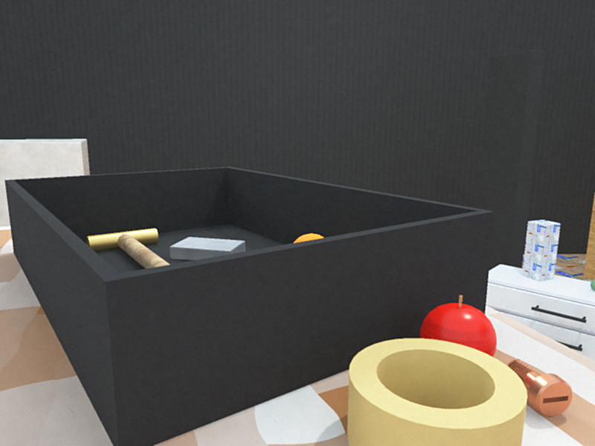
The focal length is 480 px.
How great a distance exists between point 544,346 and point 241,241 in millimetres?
457

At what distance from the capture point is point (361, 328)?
423 mm

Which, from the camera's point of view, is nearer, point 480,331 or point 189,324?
point 189,324

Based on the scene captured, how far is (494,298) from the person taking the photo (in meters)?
1.650

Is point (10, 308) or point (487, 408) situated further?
point (10, 308)

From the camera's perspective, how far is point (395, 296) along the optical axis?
44.3 cm

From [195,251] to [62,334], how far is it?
29.7cm

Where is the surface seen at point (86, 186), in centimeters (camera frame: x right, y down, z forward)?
(-36.1, -6.2, 82.4)

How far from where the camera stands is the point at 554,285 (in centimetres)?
159.9

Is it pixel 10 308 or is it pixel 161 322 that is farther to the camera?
pixel 10 308

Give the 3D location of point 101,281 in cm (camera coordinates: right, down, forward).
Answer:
(-11.9, 3.6, 29.3)

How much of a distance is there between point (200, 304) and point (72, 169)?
8.309ft

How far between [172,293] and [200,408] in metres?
0.090

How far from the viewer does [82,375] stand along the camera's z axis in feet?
1.277

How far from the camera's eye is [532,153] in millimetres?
2084

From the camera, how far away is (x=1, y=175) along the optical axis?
2.459 m

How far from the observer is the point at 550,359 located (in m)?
0.442
